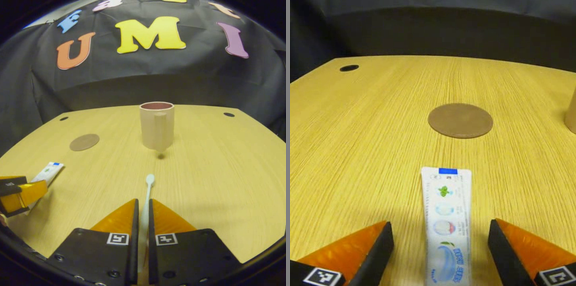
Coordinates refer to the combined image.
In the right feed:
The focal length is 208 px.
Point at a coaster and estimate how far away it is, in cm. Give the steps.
Position in the image: (460, 121)
Edge pixels: (427, 120), (493, 120)
Apparent size = 493 − 427 = 66 px
Actual size ≈ 9.4 cm
Distance from the camera = focal length × actual size / apparent size = 208 × 9.4 / 66 = 29.6 cm
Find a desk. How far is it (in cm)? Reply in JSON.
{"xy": [302, 163], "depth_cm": 20.2}
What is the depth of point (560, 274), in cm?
6.3
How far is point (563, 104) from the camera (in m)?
0.355
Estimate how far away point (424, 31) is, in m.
0.537
